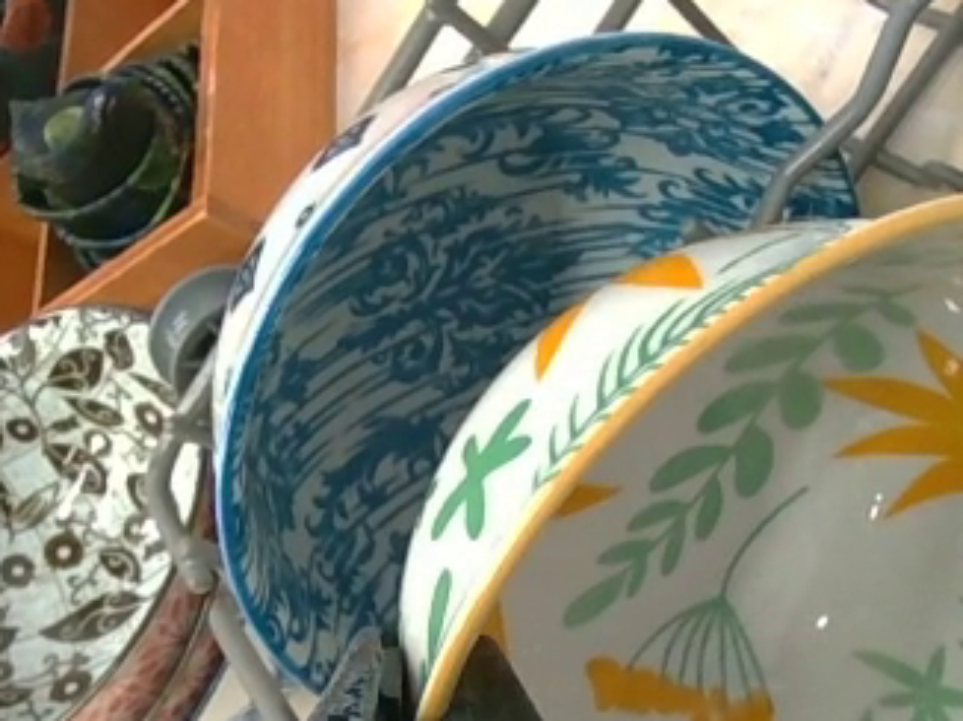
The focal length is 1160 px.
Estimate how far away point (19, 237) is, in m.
0.463
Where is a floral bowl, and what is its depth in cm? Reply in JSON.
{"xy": [515, 181], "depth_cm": 20.0}
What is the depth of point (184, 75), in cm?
34.8
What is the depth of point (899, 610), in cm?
18.2
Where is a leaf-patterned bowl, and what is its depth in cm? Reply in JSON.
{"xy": [799, 521], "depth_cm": 17.4}
